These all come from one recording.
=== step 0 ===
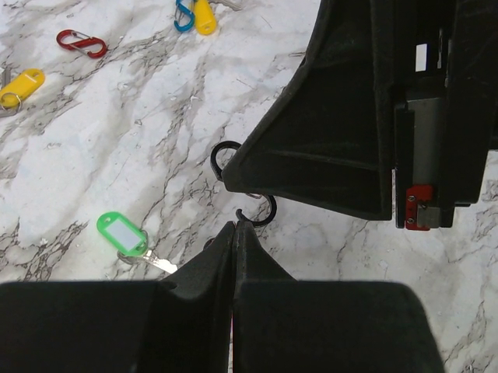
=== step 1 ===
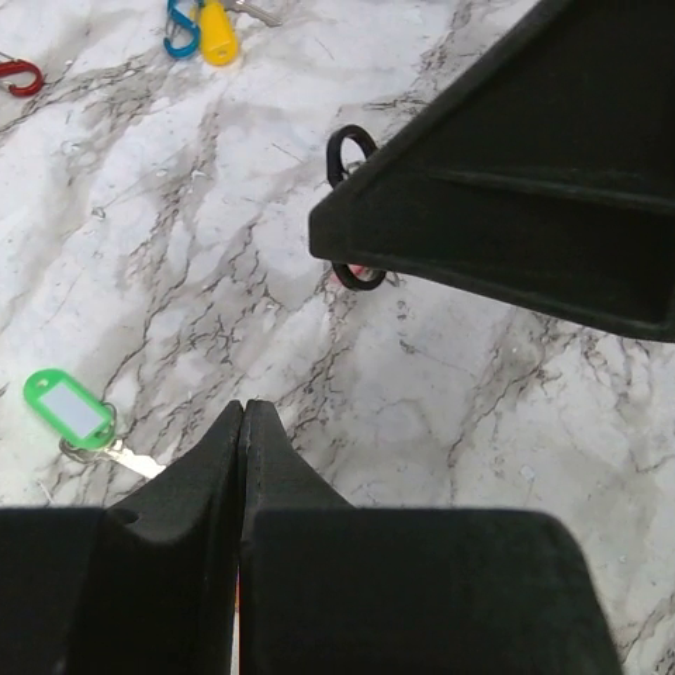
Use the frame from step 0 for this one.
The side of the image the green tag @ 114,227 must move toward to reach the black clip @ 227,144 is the right.
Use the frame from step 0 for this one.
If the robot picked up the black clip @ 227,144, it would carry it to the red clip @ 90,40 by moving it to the left in the frame.
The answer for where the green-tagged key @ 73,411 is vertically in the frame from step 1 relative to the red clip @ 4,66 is down.
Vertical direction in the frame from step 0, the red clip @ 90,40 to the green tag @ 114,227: down.
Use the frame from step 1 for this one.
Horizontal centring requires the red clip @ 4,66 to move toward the right.
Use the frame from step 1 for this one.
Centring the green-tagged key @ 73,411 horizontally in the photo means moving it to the right.
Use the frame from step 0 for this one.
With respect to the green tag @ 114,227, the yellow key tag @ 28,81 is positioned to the left in the frame.
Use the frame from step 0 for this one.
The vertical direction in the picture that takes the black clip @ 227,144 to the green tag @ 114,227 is down.
